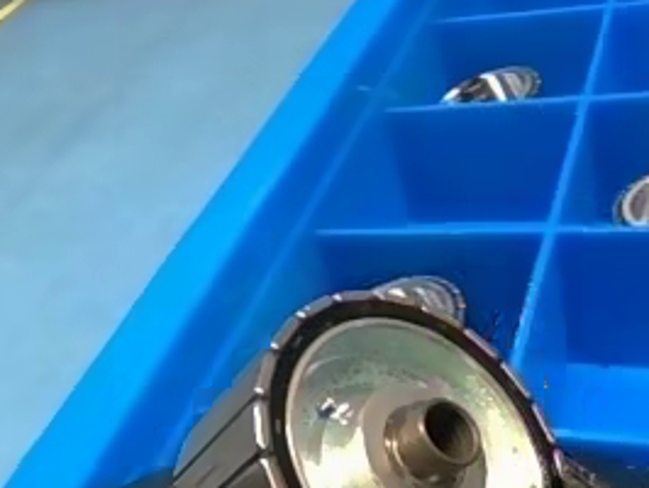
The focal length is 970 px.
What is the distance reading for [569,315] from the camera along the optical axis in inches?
8.21

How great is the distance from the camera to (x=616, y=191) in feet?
0.779

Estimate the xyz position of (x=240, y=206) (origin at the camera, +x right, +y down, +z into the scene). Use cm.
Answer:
(-1.7, -0.7, 19.6)

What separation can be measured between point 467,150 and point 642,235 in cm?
6.5

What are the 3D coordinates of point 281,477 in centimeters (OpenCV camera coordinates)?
(-0.4, 2.2, 8.7)

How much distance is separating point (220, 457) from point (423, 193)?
0.173 m

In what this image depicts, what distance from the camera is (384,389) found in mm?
99

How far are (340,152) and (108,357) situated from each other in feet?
0.289

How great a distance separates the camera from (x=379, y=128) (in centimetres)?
24.9

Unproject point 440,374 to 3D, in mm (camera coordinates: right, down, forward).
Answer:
(13, 15, 106)

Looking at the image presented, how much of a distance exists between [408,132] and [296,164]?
51 millimetres

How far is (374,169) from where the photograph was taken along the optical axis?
0.246 metres

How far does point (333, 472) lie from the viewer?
91 mm

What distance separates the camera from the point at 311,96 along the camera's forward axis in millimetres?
232

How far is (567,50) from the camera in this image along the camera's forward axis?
0.939 feet

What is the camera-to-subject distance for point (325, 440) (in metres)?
0.094

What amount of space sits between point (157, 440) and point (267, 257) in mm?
53

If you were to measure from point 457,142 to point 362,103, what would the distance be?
0.087 ft
